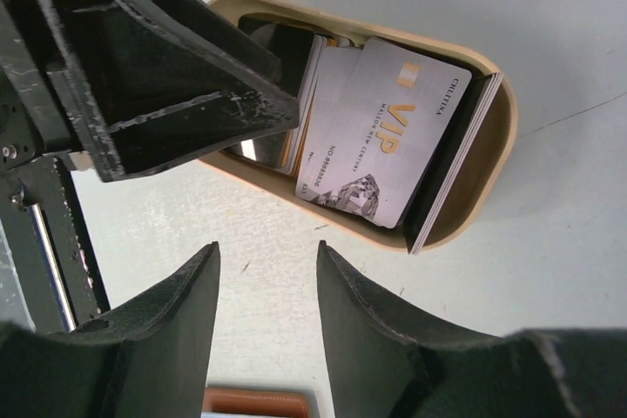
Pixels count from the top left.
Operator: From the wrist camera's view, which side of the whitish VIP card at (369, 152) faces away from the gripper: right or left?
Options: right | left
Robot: right
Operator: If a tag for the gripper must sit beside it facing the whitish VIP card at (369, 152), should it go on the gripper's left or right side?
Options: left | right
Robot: right
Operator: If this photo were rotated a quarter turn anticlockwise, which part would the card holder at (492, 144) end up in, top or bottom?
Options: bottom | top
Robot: top
